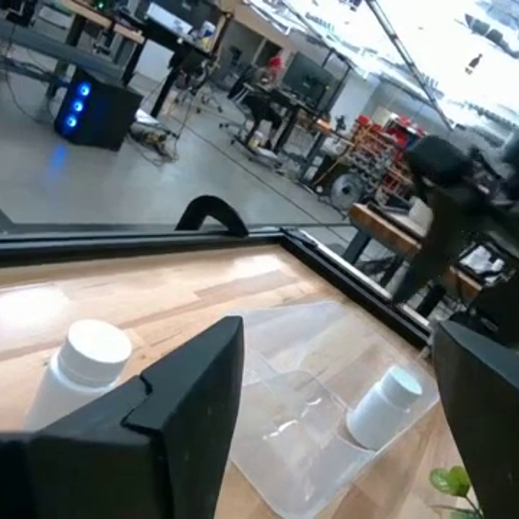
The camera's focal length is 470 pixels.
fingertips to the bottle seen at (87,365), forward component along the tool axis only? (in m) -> 0.118 m
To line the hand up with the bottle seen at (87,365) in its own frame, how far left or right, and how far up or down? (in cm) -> left 12.6 cm, down 8.1 cm
